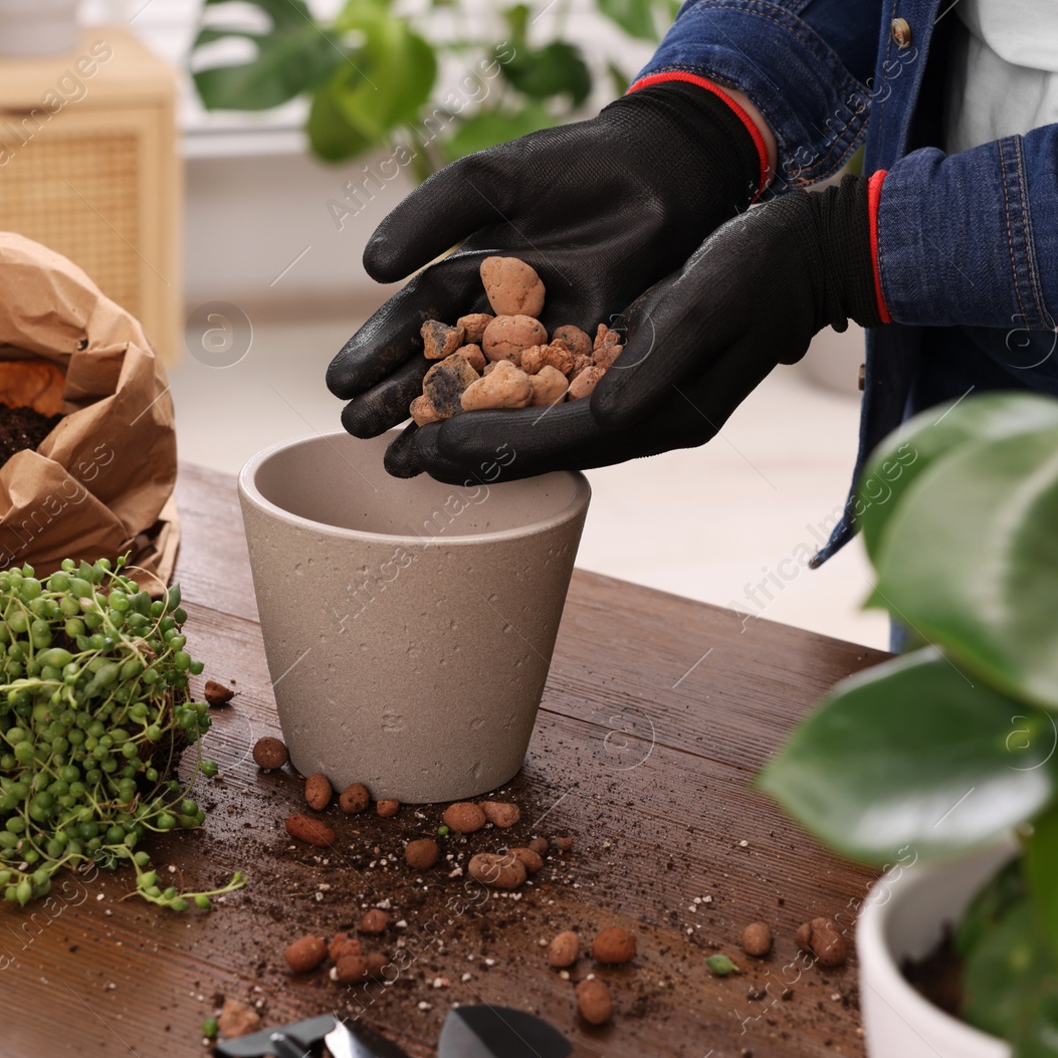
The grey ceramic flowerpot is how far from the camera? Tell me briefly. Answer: Maybe 76.8 cm.
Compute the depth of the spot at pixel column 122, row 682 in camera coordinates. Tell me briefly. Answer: About 75.4 cm from the camera.
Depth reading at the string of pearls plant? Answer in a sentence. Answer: It's about 74.6 cm away.
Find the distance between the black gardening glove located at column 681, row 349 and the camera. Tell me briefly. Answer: 81.8 cm or so.
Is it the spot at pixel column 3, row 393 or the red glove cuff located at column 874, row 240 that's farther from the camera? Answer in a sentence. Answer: The spot at pixel column 3, row 393 is the farther one.
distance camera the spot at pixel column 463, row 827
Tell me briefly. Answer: Around 77.9 cm.
